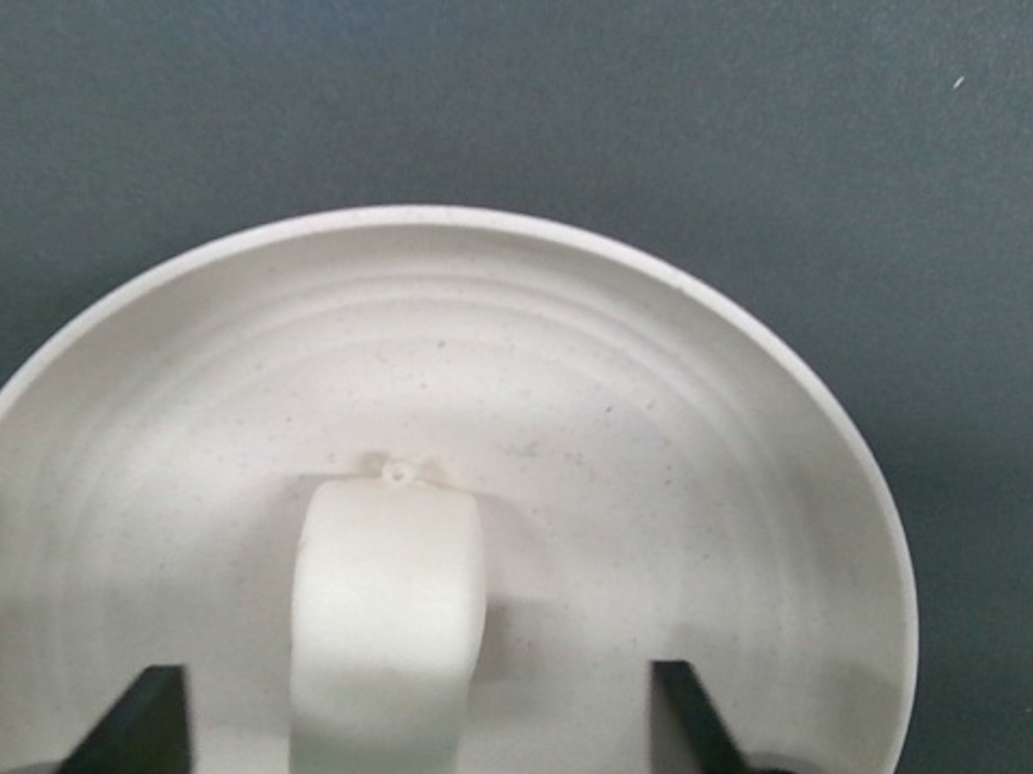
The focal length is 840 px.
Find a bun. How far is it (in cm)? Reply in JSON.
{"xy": [393, 626], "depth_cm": 15.2}
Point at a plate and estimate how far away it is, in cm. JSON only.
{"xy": [104, 343], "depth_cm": 15.3}
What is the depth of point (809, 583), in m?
0.174
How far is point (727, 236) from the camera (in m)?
0.171
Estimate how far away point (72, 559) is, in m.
0.174
